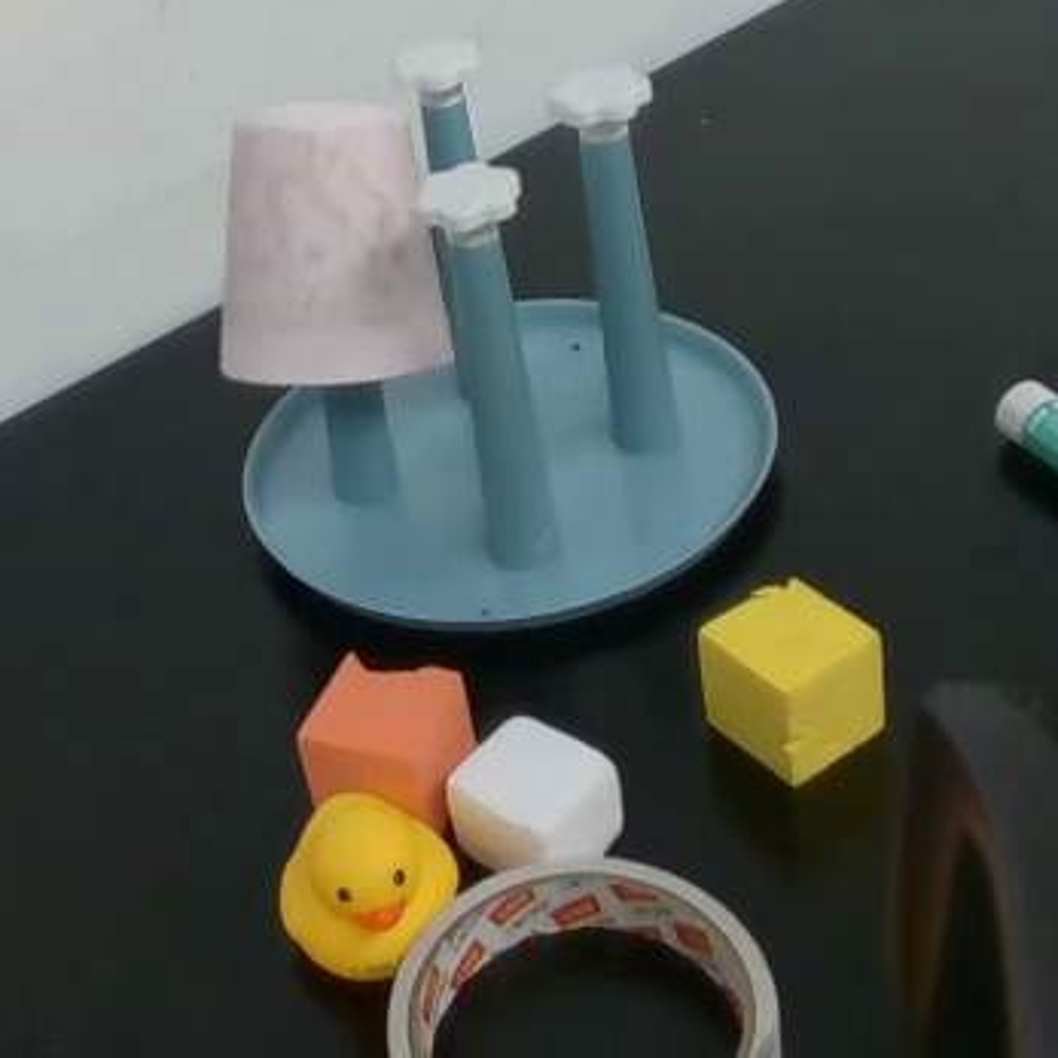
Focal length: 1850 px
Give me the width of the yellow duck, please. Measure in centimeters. 4 cm.
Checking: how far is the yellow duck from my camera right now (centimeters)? 47 cm.
